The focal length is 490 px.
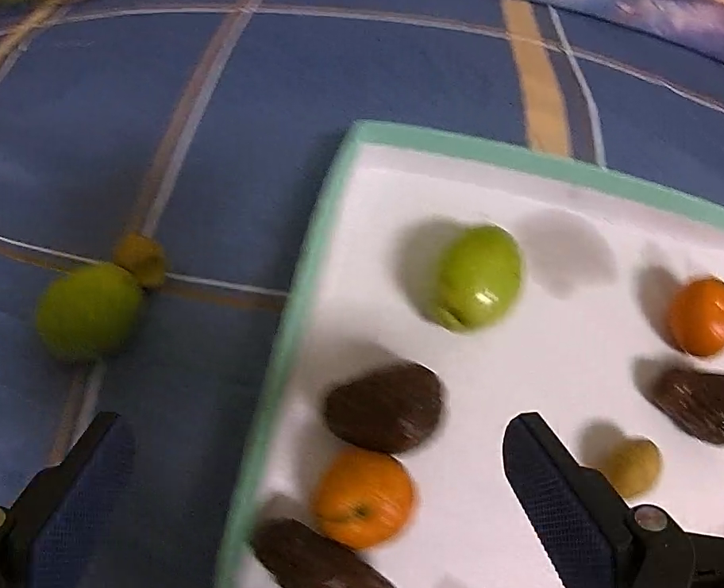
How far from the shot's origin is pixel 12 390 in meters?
0.186

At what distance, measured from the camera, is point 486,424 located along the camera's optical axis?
190 millimetres

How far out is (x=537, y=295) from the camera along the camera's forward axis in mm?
217

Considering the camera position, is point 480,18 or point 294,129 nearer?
point 294,129

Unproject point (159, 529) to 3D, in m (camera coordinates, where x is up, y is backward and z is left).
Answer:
(-0.096, -0.166, 0.079)

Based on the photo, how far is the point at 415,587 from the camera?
6.34 inches

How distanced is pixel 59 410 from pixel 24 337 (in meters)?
0.046

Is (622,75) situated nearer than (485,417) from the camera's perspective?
No

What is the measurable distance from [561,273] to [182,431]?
0.187 metres

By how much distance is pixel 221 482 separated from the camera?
177mm

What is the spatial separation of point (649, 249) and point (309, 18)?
0.890 feet

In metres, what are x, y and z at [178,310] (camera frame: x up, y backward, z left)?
(-0.008, -0.210, 0.083)

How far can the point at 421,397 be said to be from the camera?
0.167 m

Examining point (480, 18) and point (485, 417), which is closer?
point (485, 417)

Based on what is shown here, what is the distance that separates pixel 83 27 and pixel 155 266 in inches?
10.83

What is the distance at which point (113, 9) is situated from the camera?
0.328 metres

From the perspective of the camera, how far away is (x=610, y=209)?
0.766 ft

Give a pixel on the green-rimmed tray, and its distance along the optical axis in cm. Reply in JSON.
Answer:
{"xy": [275, 397], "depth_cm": 17.3}
